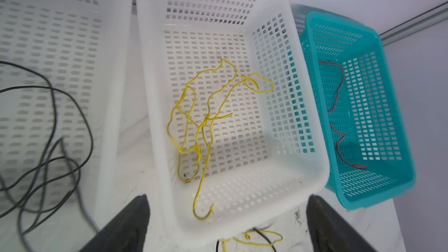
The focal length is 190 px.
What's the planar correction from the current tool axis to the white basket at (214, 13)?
left: 24 millimeters; up: 56 millimeters
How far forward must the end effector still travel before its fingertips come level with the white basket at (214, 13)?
~338 millimeters
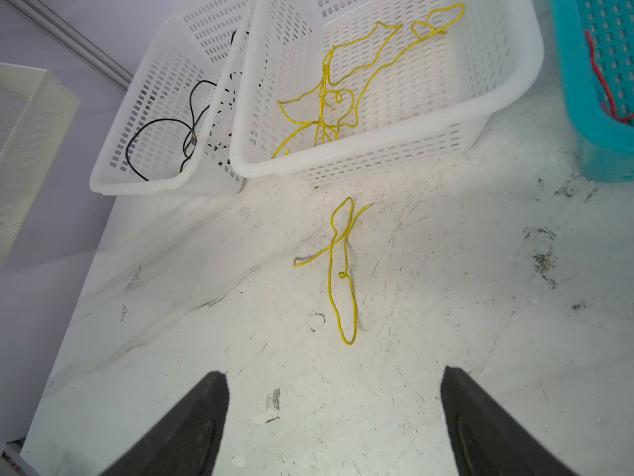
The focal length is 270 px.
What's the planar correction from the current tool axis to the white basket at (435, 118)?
right: 73 millimeters; up: 69 millimeters
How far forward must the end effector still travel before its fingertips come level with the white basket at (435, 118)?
~133 millimeters
